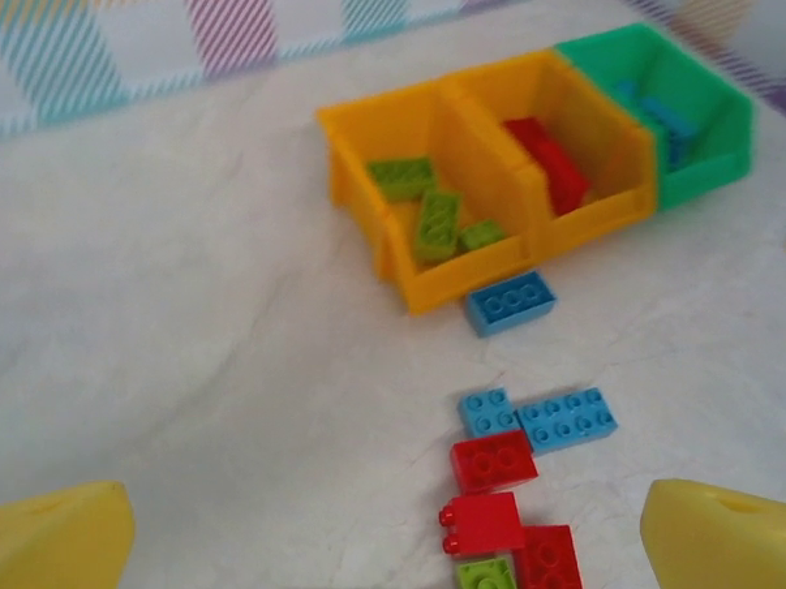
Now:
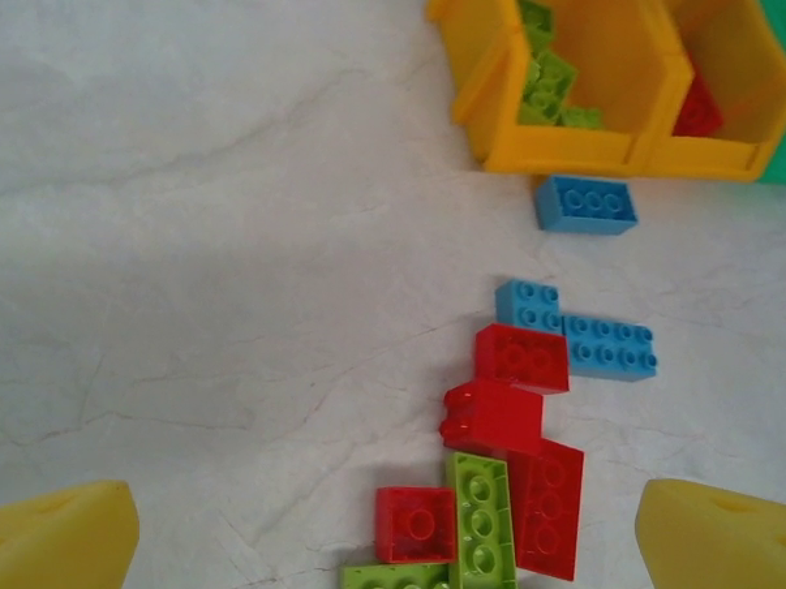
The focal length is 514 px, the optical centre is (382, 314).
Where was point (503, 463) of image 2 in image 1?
[506, 558]
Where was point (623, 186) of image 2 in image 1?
[534, 274]
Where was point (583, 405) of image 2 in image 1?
[566, 476]
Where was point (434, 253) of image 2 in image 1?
[396, 396]
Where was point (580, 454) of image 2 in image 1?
[566, 528]
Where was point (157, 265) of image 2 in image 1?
[186, 497]
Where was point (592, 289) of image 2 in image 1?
[542, 369]
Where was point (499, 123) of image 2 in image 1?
[403, 281]
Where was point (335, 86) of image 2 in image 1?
[279, 294]
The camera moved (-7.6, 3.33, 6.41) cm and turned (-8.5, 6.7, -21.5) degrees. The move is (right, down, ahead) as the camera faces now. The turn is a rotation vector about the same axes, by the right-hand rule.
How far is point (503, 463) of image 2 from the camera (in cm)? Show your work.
Same point in image 1: (506, 558)
Lens distortion: small
With the camera's turn undone = (506, 558) rotated by (8.5, -6.7, 21.5) degrees = (363, 485)
Parallax in x = 363 - 503 = -140 px
Pixels from centre = 363 - 382 = -19 px
Depth = (focal length * move right - pixels from centre * move ahead) / parallax = (514 * (-7.6) - (-19) * 6.41) / (-140) = (-3906.4 - (-121.79)) / (-140) = -3784.61 / (-140) = 27.0 cm
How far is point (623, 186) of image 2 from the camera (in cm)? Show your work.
Same point in image 1: (534, 274)
Lens distortion: small
With the camera's turn undone = (534, 274) rotated by (8.5, -6.7, 21.5) degrees = (491, 247)
Parallax in x = 491 - 623 = -132 px
Pixels from centre = 491 - 382 = 109 px
Depth = (focal length * move right - pixels from centre * move ahead) / parallax = (514 * (-7.6) - 109 * 6.41) / (-132) = (-3906.4 - 698.69) / (-132) = -4605.09 / (-132) = 34.9 cm
